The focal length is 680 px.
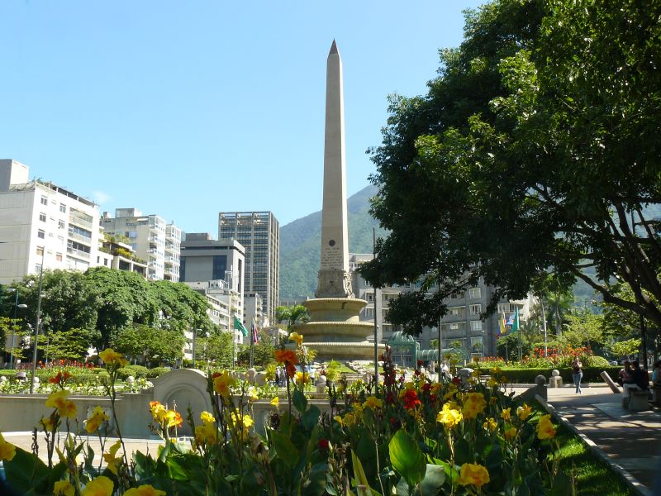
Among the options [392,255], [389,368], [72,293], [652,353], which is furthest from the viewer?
[652,353]

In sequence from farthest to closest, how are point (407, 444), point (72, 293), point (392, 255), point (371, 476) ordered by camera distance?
point (72, 293) > point (392, 255) > point (371, 476) > point (407, 444)

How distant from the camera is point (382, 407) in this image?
5.82 m

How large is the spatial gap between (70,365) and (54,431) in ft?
145

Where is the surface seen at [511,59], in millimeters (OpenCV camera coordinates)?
(3582, -3729, 13430)

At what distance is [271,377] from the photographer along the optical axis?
588 centimetres

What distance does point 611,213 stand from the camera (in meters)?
17.4

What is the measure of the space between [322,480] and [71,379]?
87.9ft

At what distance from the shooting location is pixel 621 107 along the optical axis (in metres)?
10.4

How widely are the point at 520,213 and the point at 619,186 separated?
4.16 meters

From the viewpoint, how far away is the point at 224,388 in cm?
376

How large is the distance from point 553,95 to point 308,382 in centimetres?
882

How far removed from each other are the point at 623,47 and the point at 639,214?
674 centimetres

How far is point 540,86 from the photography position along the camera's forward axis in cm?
1172

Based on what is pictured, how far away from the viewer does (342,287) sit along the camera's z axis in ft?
110

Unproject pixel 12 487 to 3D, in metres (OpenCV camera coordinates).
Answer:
(-1.50, 1.13, 3.19)

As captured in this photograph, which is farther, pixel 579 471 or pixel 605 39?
pixel 605 39

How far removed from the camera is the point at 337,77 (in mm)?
34625

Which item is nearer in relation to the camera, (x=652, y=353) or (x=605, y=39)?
(x=605, y=39)

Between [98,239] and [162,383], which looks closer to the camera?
[162,383]

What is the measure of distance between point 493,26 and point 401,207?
5.31 meters

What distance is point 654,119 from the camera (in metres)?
9.16

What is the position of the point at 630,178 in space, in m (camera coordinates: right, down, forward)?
(5.02, -1.17, 11.34)
